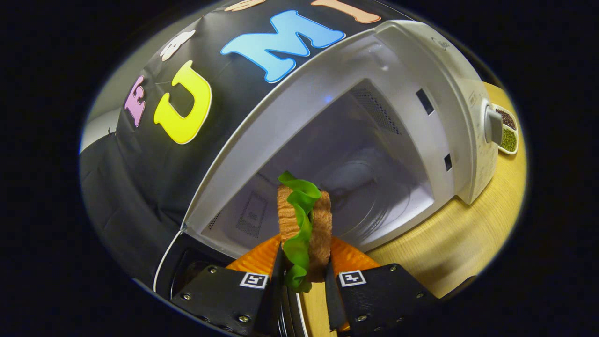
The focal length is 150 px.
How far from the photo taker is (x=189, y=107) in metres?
0.358

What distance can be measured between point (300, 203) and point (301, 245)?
0.034 meters

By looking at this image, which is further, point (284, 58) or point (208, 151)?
point (208, 151)

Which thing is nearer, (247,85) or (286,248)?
(286,248)

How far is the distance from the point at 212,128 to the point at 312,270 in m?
0.487

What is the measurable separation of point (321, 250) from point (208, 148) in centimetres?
48.8

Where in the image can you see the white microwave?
(421,93)

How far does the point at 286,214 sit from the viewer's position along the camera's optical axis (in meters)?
0.105

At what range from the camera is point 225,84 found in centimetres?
33.7

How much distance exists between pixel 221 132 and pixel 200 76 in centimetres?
24.6

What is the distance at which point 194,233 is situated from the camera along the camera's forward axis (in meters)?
0.144

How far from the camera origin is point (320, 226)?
101 millimetres

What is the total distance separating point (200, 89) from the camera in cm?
33.0

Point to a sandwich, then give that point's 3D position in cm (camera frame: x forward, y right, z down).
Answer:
(304, 224), at (9.5, 0.2, 4.0)

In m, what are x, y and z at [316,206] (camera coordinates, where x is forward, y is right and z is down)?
(0.108, 0.011, 0.029)

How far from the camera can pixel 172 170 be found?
1.532 ft

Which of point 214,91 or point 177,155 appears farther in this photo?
point 177,155

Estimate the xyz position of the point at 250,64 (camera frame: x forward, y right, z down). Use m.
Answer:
(0.310, -0.147, -0.355)

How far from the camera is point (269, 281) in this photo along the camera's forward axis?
61 millimetres
